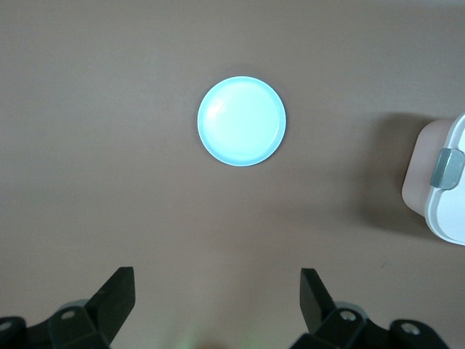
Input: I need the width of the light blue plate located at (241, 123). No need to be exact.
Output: 18 cm
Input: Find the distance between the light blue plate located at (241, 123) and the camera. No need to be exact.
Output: 60 cm
